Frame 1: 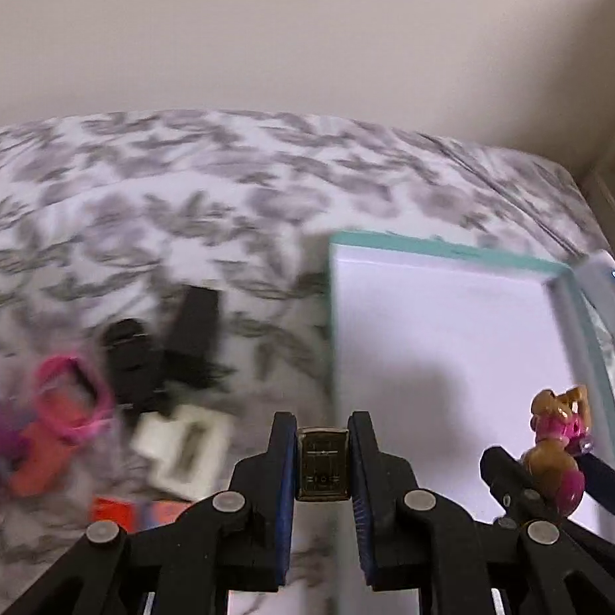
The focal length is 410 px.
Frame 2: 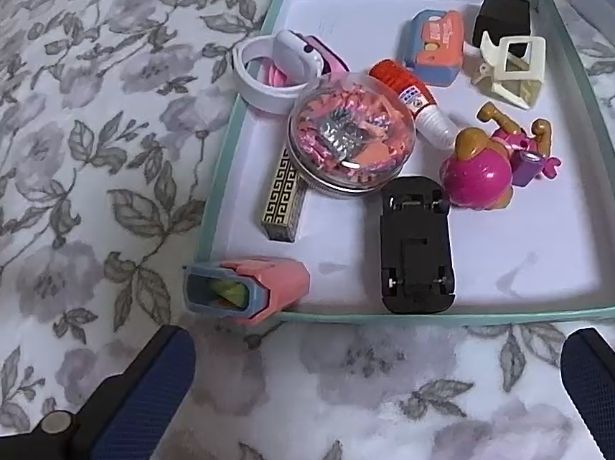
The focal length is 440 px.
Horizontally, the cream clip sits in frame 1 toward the left.
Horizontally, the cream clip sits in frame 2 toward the right.
